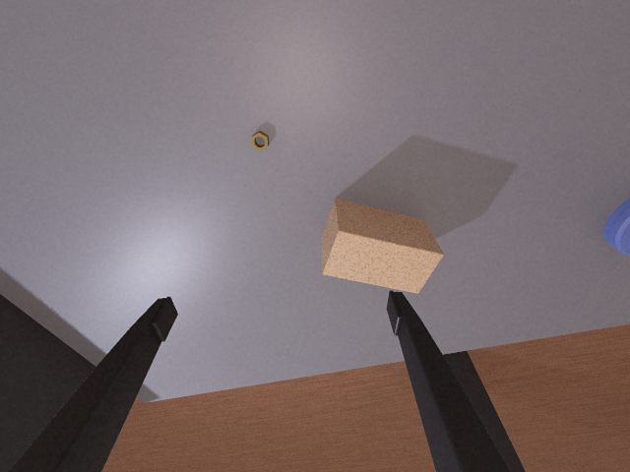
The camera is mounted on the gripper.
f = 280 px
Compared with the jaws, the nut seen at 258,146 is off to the left.
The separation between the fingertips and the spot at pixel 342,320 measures 33.4 cm.
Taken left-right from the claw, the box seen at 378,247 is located 8.1 cm to the right.
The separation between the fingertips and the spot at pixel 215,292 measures 31.3 cm.
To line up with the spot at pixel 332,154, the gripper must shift right.
